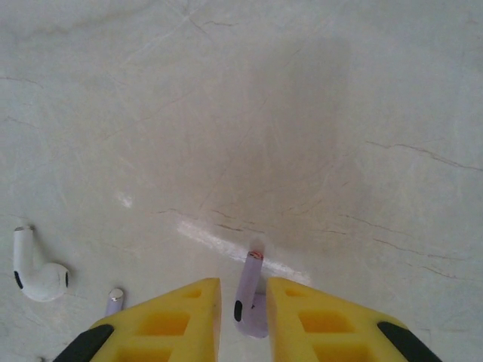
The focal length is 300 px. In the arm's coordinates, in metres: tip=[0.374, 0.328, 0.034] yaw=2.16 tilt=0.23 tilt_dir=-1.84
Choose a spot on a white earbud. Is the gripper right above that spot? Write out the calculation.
White earbud: at (44, 284)
Where the gripper would land: (248, 268)
Offset right in the picture ≈ -0.083 m
Offset up in the picture ≈ -0.013 m
Picture right, in the arm's axes = (cos(yaw), sin(yaw)) = (cos(2.16), sin(2.16)) = (-0.556, 0.831)
Picture up, in the arm's axes = (-sin(yaw), cos(yaw)) = (-0.831, -0.556)
Move = offset right × picture right + offset up × picture up = -0.083 × (-0.556, 0.831) + (-0.013) × (-0.831, -0.556) = (0.057, -0.062) m
Target = tip + move = (0.374, 0.328) + (0.057, -0.062) = (0.431, 0.266) m
Distance to move = √(0.057² + (-0.062)²) = 0.084 m
Lined up (within 0.02 m)? 0.084 ≥ 0.02, so no
